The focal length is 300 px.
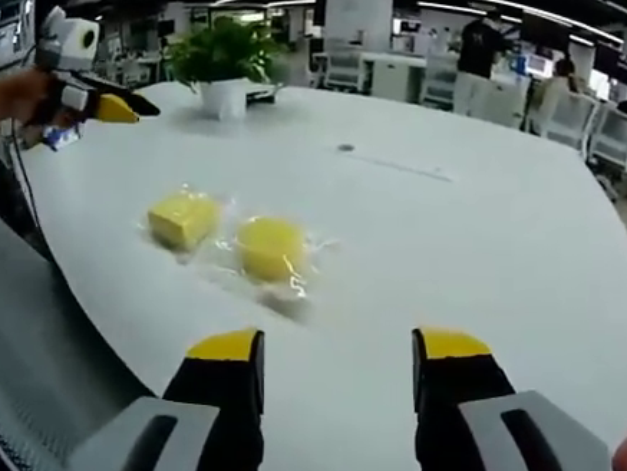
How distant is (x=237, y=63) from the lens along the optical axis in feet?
2.417

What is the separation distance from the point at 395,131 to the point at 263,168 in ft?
1.330

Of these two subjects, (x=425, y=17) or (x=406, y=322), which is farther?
(x=425, y=17)

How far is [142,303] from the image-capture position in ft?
1.025

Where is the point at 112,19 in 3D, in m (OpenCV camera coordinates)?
(-3.992, -3.883, 3.706)

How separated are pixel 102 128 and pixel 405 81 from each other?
9.427 feet

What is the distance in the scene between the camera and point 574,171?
2.000 ft

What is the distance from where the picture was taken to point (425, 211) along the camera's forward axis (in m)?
0.462

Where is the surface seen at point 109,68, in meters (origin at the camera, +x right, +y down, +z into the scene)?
(-4.023, -3.008, 4.190)

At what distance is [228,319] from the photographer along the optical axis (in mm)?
306

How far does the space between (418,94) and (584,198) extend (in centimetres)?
296.9

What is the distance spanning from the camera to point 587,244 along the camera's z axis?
0.367m

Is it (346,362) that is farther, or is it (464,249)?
(464,249)

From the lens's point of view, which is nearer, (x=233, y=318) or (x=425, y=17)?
(x=233, y=318)

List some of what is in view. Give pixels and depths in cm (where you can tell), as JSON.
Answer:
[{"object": "squarer block", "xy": [184, 218], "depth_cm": 38.0}, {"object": "potted plant", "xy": [224, 53], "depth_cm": 70.6}, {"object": "grey mesh chair", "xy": [12, 333]}, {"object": "rounder block", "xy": [270, 247], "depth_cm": 34.0}, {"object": "table", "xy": [492, 247], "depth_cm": 38.4}]

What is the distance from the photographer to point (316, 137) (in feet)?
2.395

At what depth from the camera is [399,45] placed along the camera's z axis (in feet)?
15.104

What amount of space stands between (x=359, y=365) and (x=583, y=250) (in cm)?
42.4
